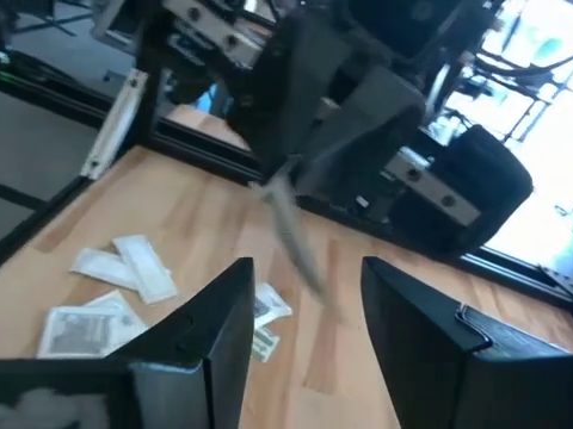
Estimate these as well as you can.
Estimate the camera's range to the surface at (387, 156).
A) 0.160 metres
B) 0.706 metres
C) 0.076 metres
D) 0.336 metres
A
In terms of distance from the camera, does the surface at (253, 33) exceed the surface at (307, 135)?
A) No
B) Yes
B
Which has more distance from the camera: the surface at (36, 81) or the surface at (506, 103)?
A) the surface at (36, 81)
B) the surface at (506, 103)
B
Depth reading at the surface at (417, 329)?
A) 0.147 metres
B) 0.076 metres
B
